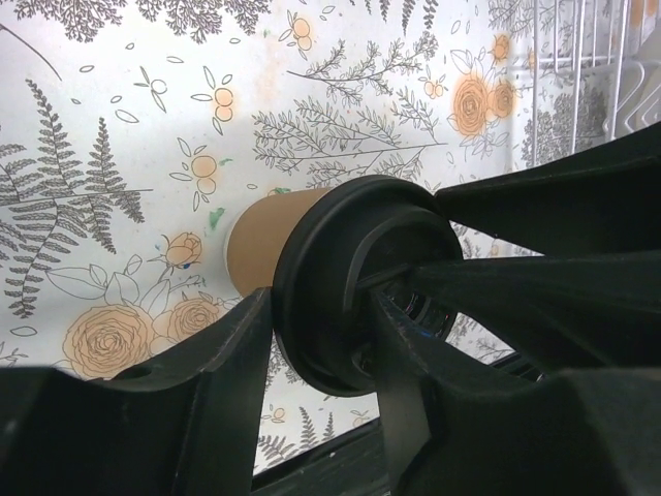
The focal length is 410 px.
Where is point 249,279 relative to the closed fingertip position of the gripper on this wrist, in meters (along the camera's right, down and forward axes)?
(-0.033, -0.005, 0.042)

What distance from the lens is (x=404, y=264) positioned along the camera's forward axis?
0.494 ft

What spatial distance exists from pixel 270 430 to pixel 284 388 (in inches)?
1.15

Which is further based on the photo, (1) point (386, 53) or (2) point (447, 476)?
(1) point (386, 53)

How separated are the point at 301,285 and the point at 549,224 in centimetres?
10.2

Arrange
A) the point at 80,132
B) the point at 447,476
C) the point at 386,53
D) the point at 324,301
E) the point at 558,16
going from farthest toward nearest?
the point at 558,16 > the point at 386,53 > the point at 80,132 > the point at 324,301 > the point at 447,476

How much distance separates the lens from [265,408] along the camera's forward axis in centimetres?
25.6

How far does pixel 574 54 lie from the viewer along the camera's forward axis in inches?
14.68

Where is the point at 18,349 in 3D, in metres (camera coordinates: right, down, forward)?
(-0.135, 0.043, 0.177)

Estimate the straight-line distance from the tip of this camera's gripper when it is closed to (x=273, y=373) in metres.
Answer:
0.123

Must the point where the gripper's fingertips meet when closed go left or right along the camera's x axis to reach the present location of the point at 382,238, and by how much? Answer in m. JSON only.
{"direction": "right", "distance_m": 0.022}

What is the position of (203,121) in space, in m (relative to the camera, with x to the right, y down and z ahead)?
(-0.059, -0.065, 0.203)

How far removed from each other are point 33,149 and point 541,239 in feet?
0.705

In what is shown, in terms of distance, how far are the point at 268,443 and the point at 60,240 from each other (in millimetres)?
175

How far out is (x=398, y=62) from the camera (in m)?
0.263

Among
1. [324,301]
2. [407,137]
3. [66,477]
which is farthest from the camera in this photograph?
[407,137]

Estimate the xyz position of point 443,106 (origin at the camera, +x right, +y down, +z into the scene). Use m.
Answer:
(0.088, -0.105, 0.293)

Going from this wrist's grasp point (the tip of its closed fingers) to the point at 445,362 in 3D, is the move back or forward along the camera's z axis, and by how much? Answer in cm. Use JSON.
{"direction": "back", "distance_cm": 6.7}

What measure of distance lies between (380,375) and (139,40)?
177 millimetres

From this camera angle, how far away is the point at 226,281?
225 millimetres

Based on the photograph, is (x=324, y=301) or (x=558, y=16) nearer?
(x=324, y=301)

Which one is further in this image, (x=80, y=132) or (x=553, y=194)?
(x=80, y=132)

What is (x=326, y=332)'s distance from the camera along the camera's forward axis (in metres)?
0.132

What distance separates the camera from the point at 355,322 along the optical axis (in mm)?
134

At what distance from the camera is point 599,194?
0.140 metres

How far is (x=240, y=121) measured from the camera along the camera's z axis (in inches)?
8.37

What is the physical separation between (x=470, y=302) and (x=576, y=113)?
0.342 m
